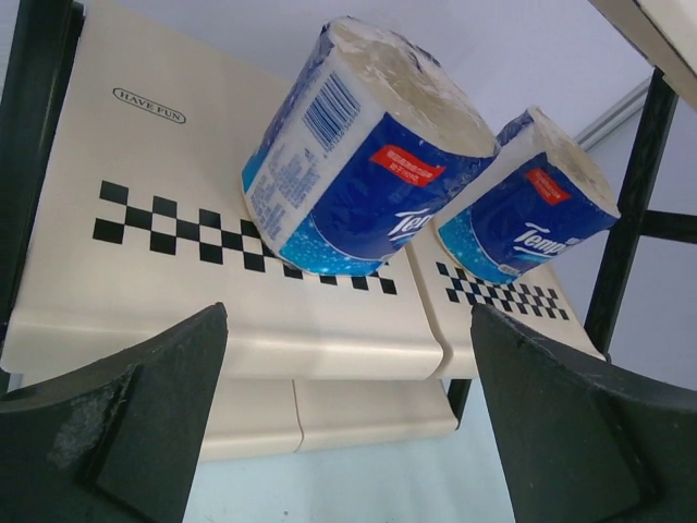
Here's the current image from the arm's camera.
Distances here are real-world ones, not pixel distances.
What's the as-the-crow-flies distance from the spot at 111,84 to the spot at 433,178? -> approximately 0.199m
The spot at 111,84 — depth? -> approximately 0.250m
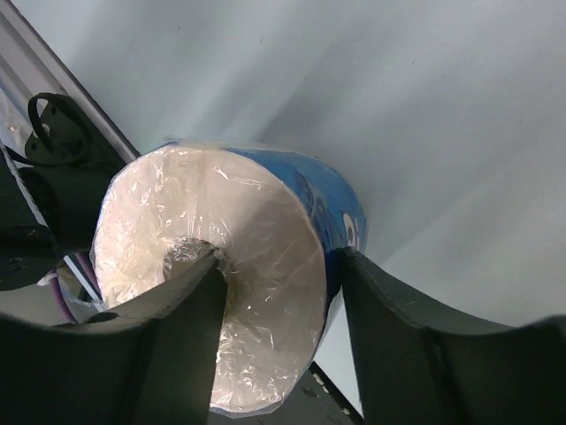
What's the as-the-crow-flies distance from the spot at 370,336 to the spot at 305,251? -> approximately 0.036m
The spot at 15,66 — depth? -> approximately 0.308m
